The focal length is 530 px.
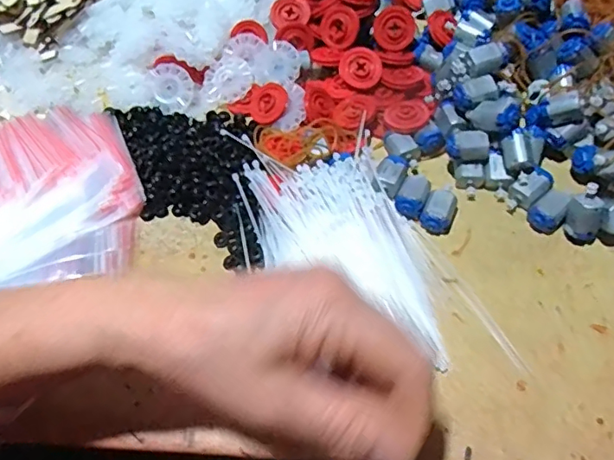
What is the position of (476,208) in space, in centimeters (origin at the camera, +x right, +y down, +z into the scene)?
(11.7, -1.5, 36.8)

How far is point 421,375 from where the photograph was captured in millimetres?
213

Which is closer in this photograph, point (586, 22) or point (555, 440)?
point (555, 440)

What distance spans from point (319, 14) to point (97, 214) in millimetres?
235

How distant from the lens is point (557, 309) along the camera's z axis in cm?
32.5

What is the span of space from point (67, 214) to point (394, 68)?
0.267 metres

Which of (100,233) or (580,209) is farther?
(100,233)

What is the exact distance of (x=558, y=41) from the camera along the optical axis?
1.253ft

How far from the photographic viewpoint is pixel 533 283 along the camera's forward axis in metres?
0.337

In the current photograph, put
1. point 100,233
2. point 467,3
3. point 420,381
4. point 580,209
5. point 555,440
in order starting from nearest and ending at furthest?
point 420,381 → point 555,440 → point 580,209 → point 100,233 → point 467,3

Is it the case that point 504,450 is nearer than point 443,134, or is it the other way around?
point 504,450

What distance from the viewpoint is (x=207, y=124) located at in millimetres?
415

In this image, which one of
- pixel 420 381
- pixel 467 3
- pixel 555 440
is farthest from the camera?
pixel 467 3

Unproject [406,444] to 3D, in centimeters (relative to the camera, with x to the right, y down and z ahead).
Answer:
(3.9, 8.5, 21.1)

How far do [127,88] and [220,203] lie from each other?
145mm

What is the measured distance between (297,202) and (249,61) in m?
0.147

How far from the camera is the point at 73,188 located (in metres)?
0.389

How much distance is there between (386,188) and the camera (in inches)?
14.40

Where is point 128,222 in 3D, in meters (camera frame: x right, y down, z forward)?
(-0.128, -0.005, 0.384)

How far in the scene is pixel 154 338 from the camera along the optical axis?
0.711 feet

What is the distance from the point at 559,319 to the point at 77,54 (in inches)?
16.99

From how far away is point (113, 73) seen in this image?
44.7cm

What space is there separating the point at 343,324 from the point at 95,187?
0.252m
